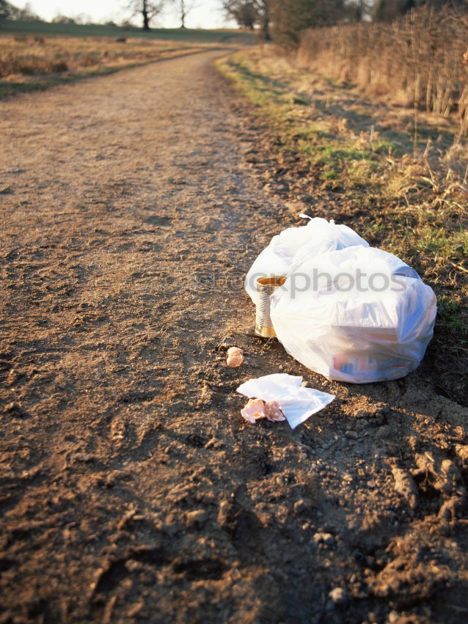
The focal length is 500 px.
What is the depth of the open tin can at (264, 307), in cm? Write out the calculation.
Edges: (272, 276), (269, 337)
Real size ≈ 31.4 cm
Size in the image = sqrt((272 - 269)^2 + (337 - 276)^2) = 61 px
Depth = focal length * real size / size in the image = 500 * 31.4 / 61 = 257.4 cm
